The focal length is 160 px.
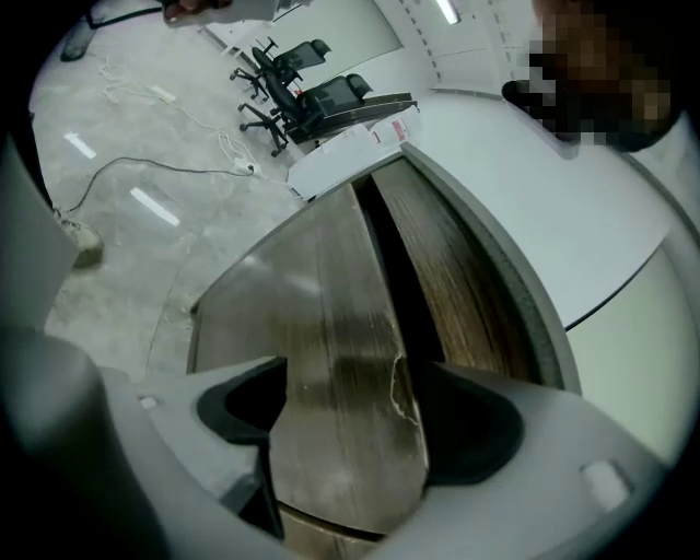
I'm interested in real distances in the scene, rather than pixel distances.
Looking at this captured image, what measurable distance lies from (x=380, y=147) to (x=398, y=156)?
1352mm

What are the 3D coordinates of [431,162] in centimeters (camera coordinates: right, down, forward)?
(7.6, -11.8, 13.7)

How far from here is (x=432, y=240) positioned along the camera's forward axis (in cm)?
11.0

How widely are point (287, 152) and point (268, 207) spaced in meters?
1.00

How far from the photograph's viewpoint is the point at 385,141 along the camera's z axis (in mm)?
1115

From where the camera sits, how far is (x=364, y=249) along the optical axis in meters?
0.14

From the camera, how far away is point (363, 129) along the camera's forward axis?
40.71 inches

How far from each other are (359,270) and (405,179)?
0.377 feet

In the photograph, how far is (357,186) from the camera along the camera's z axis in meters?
0.21

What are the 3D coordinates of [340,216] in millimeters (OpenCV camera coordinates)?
(-17, -76, 189)

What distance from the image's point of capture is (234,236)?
27.54 inches

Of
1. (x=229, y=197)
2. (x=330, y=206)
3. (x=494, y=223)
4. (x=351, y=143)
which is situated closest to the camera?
(x=494, y=223)

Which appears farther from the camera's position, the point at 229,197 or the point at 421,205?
the point at 229,197

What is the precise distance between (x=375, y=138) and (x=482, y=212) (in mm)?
1494

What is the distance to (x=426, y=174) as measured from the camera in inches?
5.43

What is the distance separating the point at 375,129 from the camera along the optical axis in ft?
3.47

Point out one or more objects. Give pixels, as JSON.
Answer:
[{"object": "wood-grain cabinet door", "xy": [340, 362]}]

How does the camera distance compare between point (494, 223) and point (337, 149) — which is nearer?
point (494, 223)
